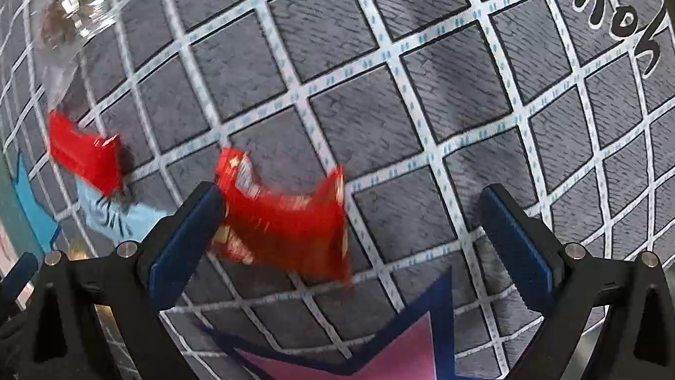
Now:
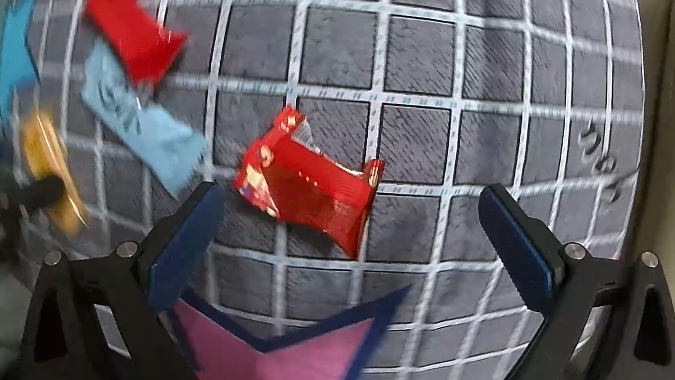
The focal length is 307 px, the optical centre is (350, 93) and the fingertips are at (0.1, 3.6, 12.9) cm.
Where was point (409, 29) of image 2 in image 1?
[294, 4]
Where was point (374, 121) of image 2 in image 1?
[309, 121]
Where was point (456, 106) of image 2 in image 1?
[391, 55]
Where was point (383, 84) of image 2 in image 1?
[298, 78]
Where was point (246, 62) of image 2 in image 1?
[172, 130]
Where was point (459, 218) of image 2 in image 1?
[467, 175]
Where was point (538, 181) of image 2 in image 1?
[546, 86]
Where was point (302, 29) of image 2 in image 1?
[197, 71]
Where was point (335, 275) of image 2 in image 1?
[365, 288]
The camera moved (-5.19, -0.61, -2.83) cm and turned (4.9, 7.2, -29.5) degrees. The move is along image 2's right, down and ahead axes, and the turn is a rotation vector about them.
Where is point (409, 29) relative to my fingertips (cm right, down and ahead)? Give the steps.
Same point in image 1: (294, 4)
Lens distortion: small
Corrected for the turn = (294, 4) rotated by (-4.9, -7.2, 29.5) degrees = (302, 4)
Shift in x = 302 - 409 = -107 px
Pixels from centre = 302 - 350 = -48 px
Depth = (focal length * move right - pixels from centre * move ahead) / shift = (307 * (-5.19) - (-48) * (-2.83)) / (-107) = (-1593.33 - 135.84) / (-107) = -1729.17 / (-107) = 16.2 cm
Right of the camera: about 3.2 cm
Down from the camera: about -3.5 cm
From the fingertips = (right, down, depth) - fingertips = (3.2, -3.5, 16.2) - (0.1, 3.6, 12.9) = (3.1, -7.1, 3.3) cm
Between the fingers? no
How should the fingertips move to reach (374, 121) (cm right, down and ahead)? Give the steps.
Same point in image 1: (309, 121)
Lens distortion: small
Corrected for the turn = (309, 121) rotated by (-4.9, -7.2, 29.5) degrees = (254, 113)
Shift in x = 254 - 374 = -120 px
Pixels from centre = 254 - 350 = -96 px
Depth = (focal length * move right - pixels from centre * move ahead) / shift = (307 * (-5.19) - (-96) * (-2.83)) / (-120) = (-1593.33 - 271.68) / (-120) = -1865.01 / (-120) = 15.5 cm
Right of the camera = (x - centre x) * depth / focal length = (374 - 350) * 15.5 / 307 = 1.2 cm
Down from the camera = (y - centre y) * depth / focal length = (121 - 93) * 15.5 / 307 = 1.4 cm
From the fingertips = (right, down, depth) - fingertips = (1.2, 1.4, 15.5) - (0.1, 3.6, 12.9) = (1.1, -2.2, 2.6) cm
Between the fingers? no
